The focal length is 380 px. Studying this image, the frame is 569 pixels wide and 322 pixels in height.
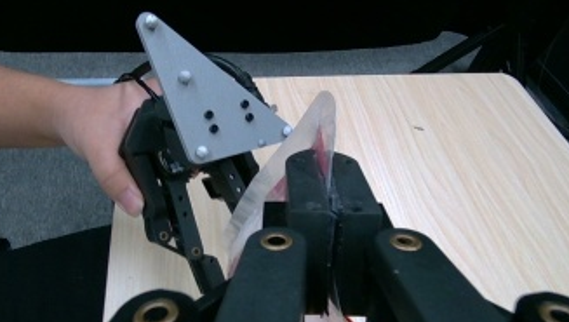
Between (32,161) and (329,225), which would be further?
(32,161)

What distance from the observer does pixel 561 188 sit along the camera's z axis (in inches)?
18.59

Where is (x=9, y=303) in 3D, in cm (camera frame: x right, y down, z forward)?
(-27.5, 14.3, 37.6)

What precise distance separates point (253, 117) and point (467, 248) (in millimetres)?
322

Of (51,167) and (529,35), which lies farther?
(529,35)

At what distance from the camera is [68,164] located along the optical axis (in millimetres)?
1114

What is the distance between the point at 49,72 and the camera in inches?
50.83

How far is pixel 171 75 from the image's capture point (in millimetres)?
169

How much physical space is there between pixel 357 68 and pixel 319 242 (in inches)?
56.69

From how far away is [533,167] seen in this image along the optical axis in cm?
48.8

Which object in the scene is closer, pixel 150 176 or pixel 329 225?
pixel 329 225

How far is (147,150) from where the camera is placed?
0.215 m

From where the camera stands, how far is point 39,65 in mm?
1302

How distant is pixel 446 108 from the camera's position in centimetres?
53.8

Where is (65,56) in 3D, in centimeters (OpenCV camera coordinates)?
(-78.4, -37.4, 134.2)

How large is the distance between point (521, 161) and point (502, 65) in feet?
3.657

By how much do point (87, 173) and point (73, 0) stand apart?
0.497m
